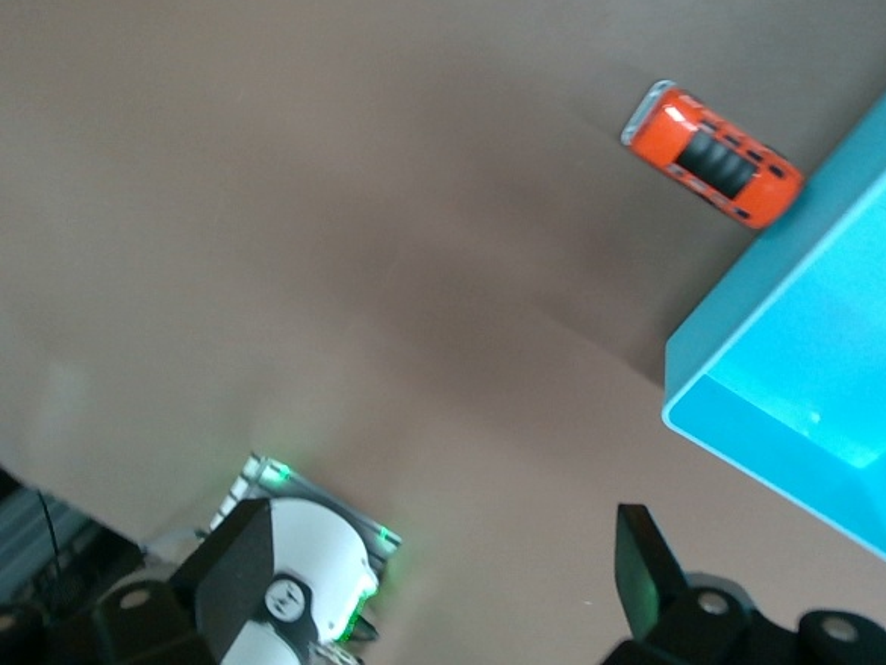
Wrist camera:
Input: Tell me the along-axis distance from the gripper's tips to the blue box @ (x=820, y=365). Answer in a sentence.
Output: The forward offset of the blue box from the gripper's fingertips along the tool axis is 32.5 cm.
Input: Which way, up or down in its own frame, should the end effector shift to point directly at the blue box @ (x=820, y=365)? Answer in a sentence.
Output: For pointing at the blue box @ (x=820, y=365), the required vertical shift in the gripper frame is down.
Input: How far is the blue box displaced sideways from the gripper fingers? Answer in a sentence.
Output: Laterally, the blue box lies away from the gripper tips by 29.5 cm right.
